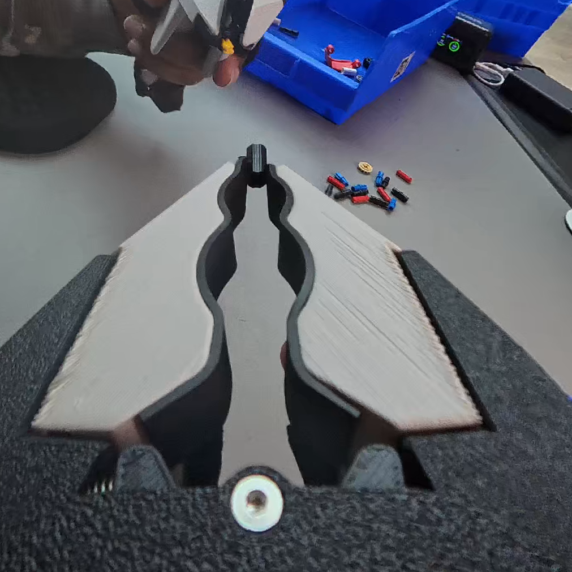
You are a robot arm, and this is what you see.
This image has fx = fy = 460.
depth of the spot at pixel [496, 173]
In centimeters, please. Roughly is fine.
Looks like 46 cm.
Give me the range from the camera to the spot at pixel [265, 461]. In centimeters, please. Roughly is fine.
Depth: 23 cm.
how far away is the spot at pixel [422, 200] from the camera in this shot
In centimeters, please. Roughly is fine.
Its depth is about 40 cm.
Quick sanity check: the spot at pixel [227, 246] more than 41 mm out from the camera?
yes
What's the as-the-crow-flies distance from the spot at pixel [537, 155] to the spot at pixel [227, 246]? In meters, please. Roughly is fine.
It comes to 0.52 m.
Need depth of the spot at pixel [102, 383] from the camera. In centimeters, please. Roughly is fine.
I'd estimate 7 cm.
